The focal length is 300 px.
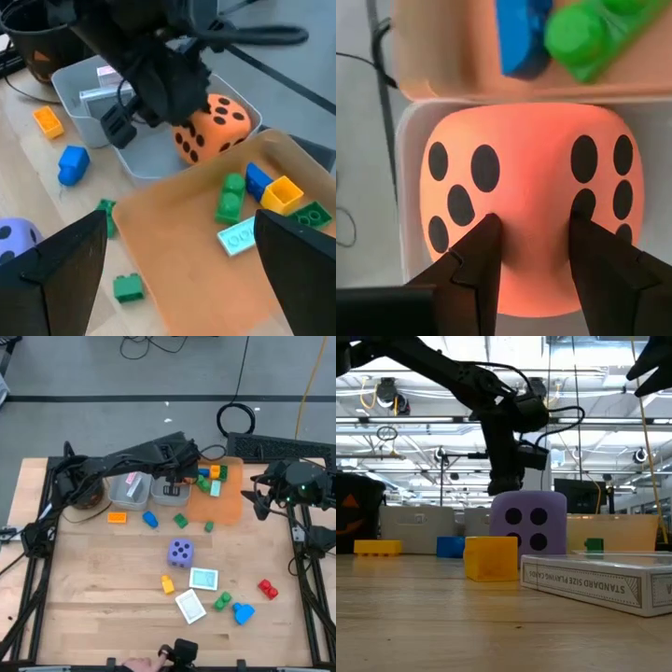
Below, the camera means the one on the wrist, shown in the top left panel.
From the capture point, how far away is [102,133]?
0.468 meters

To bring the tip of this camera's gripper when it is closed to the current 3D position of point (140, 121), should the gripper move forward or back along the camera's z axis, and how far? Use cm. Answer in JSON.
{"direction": "forward", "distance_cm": 25.8}

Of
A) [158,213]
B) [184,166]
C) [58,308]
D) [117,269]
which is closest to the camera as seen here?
[58,308]

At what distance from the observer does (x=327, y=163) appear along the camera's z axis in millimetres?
886

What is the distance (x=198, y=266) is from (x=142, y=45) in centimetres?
26.2

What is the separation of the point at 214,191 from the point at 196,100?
0.190 m

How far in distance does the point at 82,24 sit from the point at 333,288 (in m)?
0.263

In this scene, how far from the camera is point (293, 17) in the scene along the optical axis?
2315 millimetres

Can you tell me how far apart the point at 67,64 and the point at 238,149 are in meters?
0.344

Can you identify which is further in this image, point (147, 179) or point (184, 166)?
point (184, 166)

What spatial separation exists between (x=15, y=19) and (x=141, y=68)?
0.425 m

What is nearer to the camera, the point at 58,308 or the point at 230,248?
the point at 58,308

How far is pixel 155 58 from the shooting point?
28.1 centimetres

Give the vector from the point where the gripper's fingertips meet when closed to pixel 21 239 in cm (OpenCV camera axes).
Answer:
(-16.6, 6.0, 21.3)

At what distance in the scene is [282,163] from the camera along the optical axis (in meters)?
0.431

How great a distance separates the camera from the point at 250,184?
413 millimetres

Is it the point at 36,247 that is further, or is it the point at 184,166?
the point at 184,166

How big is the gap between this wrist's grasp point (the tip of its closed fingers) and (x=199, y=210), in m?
0.316

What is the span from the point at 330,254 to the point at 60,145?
494 millimetres

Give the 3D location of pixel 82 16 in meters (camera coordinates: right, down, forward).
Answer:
(-0.072, -0.128, 0.250)

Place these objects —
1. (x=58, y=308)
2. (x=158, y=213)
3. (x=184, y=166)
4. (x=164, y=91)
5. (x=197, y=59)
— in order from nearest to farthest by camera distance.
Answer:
(x=58, y=308) → (x=164, y=91) → (x=197, y=59) → (x=158, y=213) → (x=184, y=166)

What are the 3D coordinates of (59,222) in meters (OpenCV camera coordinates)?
(-0.155, 0.078, 0.419)

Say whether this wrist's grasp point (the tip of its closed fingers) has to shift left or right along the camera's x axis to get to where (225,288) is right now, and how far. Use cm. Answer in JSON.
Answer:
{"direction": "right", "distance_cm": 6.3}

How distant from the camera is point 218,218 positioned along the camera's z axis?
402mm

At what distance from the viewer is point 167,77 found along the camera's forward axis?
0.277 m

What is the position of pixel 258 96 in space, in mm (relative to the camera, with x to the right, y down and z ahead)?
(531, -419, 1798)

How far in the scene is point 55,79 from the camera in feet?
1.618
